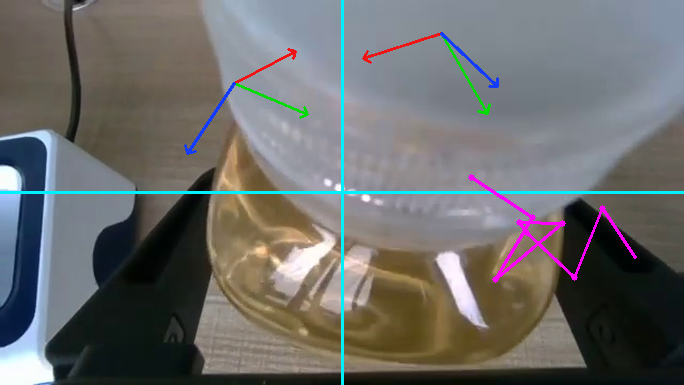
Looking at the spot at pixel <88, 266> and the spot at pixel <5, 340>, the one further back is the spot at pixel <88, 266>.
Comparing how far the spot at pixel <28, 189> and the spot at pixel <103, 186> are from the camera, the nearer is the spot at pixel <28, 189>.
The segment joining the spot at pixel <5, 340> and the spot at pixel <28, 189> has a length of 6.2 cm.
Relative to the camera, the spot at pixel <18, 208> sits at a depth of 15.5 cm.
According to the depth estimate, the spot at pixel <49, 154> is 15.6 cm from the camera.
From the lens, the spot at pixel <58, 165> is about 15.6 cm away.
